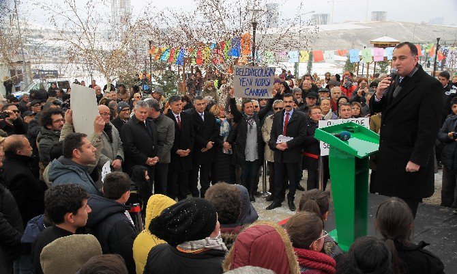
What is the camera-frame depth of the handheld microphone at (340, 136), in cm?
434.0
